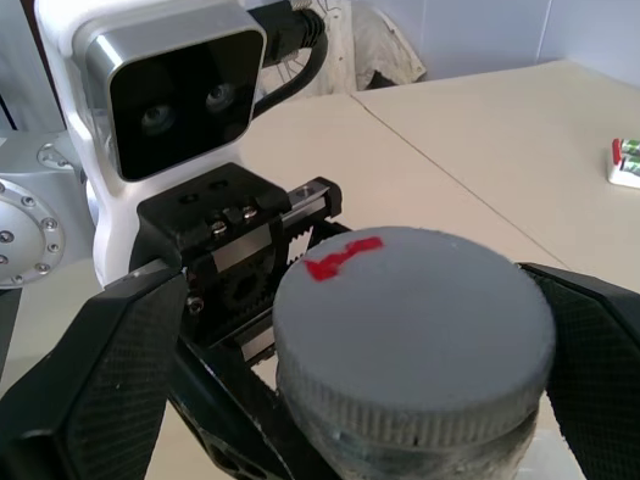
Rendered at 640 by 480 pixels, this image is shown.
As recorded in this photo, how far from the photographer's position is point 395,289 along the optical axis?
85 millimetres

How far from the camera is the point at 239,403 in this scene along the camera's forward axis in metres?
0.10

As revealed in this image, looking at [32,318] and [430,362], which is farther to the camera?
[32,318]

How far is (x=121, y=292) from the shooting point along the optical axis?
0.08m

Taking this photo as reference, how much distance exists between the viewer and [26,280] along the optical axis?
200mm

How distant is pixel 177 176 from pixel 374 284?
0.08 m

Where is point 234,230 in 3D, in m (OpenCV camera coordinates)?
(-0.023, -0.002, 0.127)

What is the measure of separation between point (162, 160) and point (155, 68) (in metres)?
0.03

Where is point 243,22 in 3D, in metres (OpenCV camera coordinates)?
(-0.018, -0.051, 0.112)

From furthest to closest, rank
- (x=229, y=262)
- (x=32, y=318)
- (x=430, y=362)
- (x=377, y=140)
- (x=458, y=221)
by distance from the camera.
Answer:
(x=377, y=140) → (x=458, y=221) → (x=32, y=318) → (x=229, y=262) → (x=430, y=362)

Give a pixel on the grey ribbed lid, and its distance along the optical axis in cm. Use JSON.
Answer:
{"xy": [416, 319], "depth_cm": 7.8}

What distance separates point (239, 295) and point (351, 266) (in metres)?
0.06

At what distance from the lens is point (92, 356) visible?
62 mm

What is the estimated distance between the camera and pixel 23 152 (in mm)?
185

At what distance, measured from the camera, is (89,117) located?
0.12m

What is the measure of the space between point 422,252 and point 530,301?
0.071 feet

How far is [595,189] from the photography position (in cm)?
45.6

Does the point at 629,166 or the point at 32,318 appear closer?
the point at 32,318
